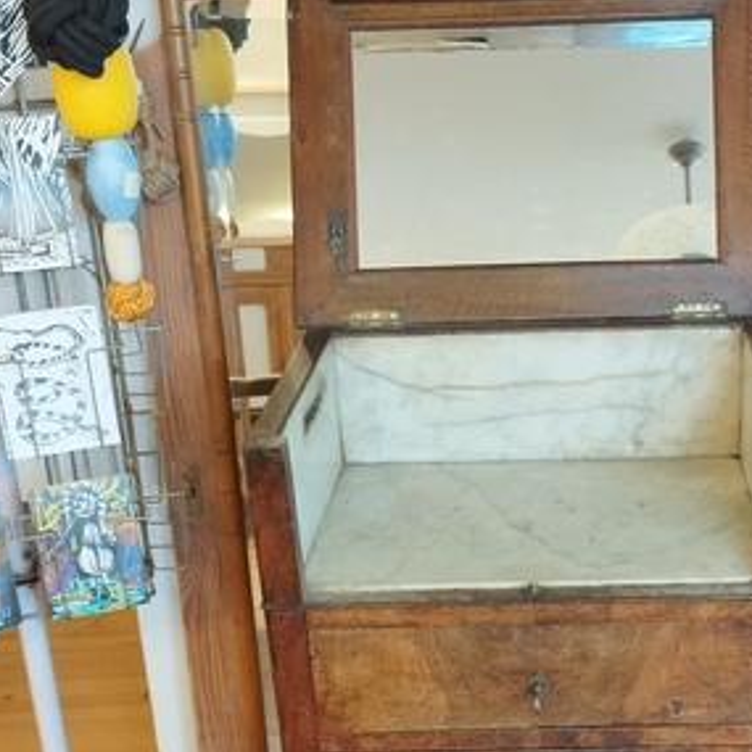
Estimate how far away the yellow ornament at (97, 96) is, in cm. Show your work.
Edges: (110, 56), (131, 134)
Actual size ≈ 8.0 cm
Size in the image = √((131 − 110)² + (134 − 56)²) = 81 px
Focal length ≈ 1460 px
Depth = focal length × actual size / size in the image = 1460 × 8.0 / 81 = 144.2 cm
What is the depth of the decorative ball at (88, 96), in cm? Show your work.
Edges: (110, 56), (130, 134)
Actual size ≈ 8.1 cm
Size in the image = √((130 − 110)² + (134 − 56)²) = 81 px
Depth = focal length × actual size / size in the image = 1460 × 8.1 / 81 = 146.0 cm
